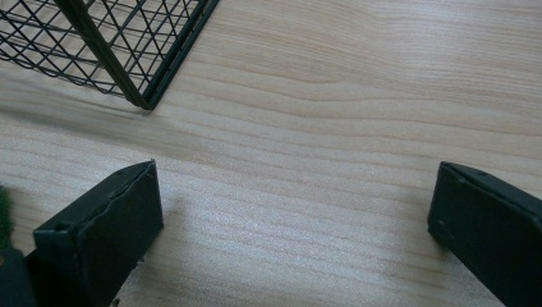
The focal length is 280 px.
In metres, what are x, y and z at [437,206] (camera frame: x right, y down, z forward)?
(0.049, 0.016, 0.080)

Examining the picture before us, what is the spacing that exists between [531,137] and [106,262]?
0.15 m

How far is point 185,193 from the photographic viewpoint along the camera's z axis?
0.332 feet

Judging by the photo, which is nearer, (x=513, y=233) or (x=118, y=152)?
(x=513, y=233)

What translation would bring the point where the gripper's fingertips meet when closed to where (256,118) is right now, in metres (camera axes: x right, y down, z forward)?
(-0.015, -0.021, 0.003)

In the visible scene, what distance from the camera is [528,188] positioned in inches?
3.99

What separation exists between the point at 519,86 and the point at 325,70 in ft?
0.28

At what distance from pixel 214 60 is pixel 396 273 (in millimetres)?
113

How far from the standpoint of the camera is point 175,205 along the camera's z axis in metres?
0.10

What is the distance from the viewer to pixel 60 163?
4.20 inches

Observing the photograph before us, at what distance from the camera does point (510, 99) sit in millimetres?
119

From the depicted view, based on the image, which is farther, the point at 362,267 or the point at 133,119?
the point at 133,119

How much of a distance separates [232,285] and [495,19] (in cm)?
17.7

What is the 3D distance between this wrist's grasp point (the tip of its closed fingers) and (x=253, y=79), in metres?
0.04

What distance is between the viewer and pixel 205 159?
0.11 m

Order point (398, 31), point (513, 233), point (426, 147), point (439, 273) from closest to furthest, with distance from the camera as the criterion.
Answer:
point (513, 233) → point (439, 273) → point (426, 147) → point (398, 31)

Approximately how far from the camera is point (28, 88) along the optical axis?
12.3 centimetres

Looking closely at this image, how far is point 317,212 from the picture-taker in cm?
9.8

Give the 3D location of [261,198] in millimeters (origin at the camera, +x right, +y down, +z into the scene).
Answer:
(-3, 16, 100)

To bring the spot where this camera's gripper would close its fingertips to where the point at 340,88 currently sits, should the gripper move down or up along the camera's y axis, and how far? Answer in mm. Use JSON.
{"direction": "up", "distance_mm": 35}

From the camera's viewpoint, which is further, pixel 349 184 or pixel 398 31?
pixel 398 31

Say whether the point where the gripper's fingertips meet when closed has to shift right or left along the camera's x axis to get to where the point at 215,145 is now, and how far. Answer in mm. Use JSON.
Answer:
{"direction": "left", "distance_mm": 31}

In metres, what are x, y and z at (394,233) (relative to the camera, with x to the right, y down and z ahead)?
(0.042, 0.027, 0.094)

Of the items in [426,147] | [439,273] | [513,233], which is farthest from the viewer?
[426,147]

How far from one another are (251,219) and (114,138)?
65 millimetres

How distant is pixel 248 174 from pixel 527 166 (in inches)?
4.18

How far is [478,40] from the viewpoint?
0.443ft
